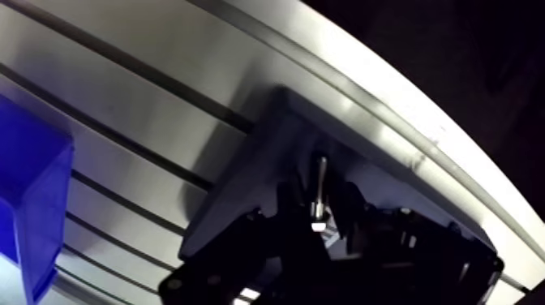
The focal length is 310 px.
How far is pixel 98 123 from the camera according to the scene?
0.184 metres

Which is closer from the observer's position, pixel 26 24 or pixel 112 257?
pixel 26 24

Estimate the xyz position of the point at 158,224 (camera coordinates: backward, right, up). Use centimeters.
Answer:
(-22.1, -7.7, -5.1)

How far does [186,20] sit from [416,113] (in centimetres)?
13.9

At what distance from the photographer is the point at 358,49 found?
15.1 centimetres

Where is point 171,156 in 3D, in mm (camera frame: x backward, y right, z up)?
(-188, -55, -1)

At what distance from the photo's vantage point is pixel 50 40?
15.0cm

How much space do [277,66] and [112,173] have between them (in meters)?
0.133

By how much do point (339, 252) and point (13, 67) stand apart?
0.270 meters

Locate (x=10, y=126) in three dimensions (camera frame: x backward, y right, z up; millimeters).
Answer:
(-155, -164, 19)

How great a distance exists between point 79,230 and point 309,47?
234mm

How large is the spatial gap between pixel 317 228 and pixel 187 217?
9.2 cm

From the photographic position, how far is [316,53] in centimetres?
15.3

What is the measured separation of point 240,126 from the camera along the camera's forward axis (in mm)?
180

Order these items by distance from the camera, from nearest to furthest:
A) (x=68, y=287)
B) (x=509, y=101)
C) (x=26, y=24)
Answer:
(x=26, y=24), (x=68, y=287), (x=509, y=101)

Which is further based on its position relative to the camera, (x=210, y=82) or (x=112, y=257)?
(x=112, y=257)

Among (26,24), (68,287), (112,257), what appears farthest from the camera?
(68,287)

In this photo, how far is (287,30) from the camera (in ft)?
0.485

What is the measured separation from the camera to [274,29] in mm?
153

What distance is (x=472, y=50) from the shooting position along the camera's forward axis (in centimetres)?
70.0

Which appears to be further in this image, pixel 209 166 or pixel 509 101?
pixel 509 101

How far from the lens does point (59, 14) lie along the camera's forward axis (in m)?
0.142
